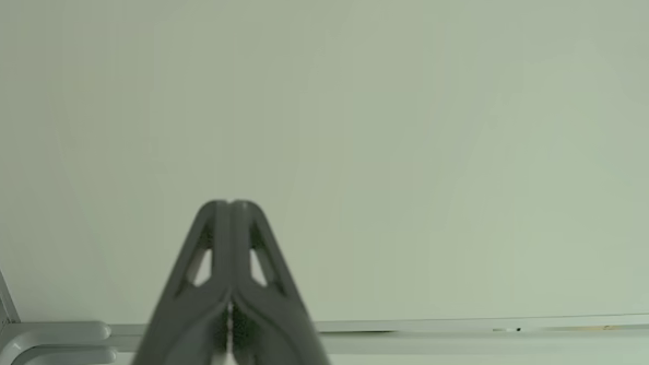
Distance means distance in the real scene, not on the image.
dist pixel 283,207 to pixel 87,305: 0.381 m
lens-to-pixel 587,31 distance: 0.658 m
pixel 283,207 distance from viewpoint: 0.767 m
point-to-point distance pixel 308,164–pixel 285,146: 0.042 m
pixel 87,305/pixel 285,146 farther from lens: pixel 87,305
